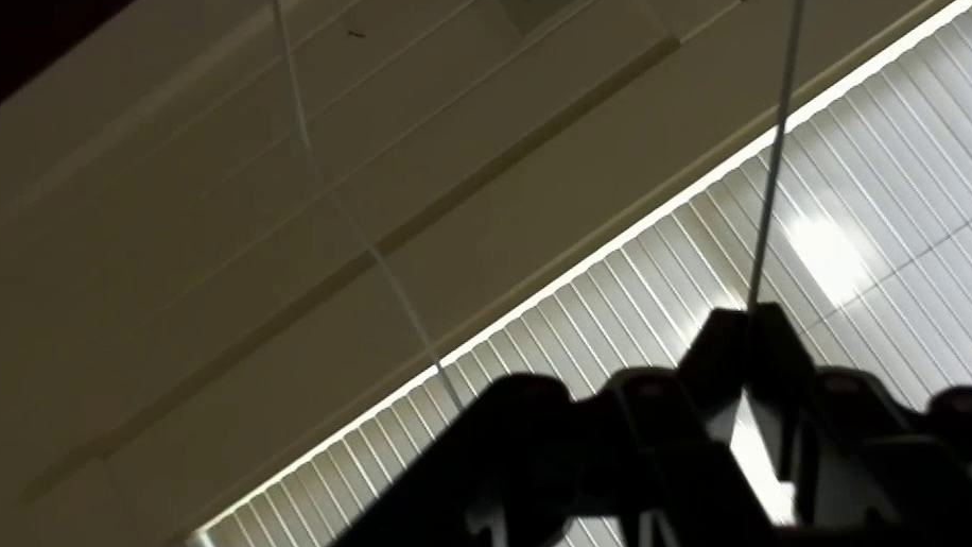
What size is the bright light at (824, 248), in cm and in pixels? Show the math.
Actual size ≈ 9.0 cm
Edge pixels: (806, 221), (856, 296)
Size in pixels = √((856 - 806)² + (296 - 221)²) = 90 px
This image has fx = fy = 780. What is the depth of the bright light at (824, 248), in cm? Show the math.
Distance = focal length · actual size / size in pixels = 780 · 9.0 / 90 = 78.0 cm
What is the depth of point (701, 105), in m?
0.81
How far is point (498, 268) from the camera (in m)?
0.83
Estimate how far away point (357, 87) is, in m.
0.89
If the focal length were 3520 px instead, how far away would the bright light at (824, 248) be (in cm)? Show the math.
Distance = focal length · actual size / size in pixels = 3520 · 9.0 / 90 = 352.0 cm
